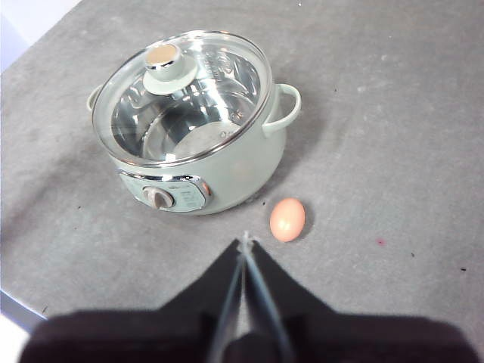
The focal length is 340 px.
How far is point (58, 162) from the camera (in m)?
0.608
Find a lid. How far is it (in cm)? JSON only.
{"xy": [195, 113], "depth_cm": 53.5}
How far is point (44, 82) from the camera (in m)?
0.759
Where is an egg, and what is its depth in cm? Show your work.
Pixel: (288, 215)
Edge pixels: (287, 198), (287, 241)
Apparent span = 241 - 198 = 43 px
True span ≈ 5.4 cm
Distance = focal length × true span / apparent span = 340 × 5.4 / 43 = 42.7 cm
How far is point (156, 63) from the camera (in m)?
0.389
